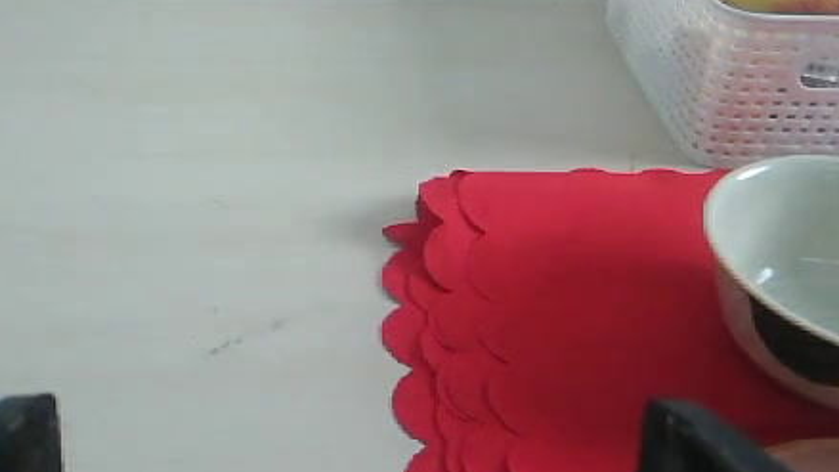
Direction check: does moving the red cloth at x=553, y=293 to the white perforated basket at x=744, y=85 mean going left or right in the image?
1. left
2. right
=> 2. right
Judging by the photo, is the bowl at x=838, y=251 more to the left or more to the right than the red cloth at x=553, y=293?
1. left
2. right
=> 2. right
